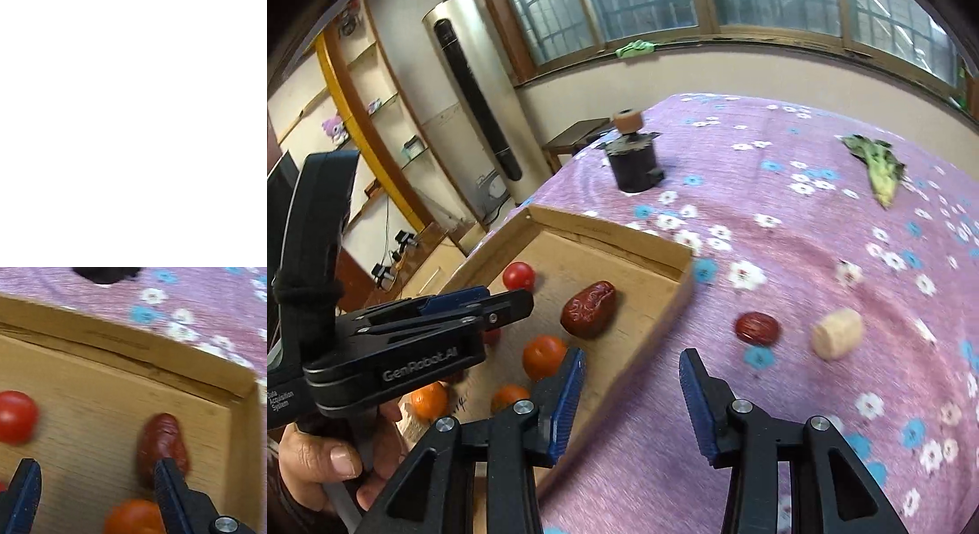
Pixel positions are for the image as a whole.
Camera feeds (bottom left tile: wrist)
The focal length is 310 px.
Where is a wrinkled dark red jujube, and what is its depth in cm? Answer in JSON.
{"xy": [160, 444], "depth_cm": 16.2}
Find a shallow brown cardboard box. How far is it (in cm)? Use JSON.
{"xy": [113, 354], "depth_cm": 21.0}
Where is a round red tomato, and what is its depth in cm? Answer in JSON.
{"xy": [10, 416], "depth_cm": 16.0}
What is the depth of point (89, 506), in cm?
16.0
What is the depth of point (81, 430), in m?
0.19
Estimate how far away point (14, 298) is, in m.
0.19
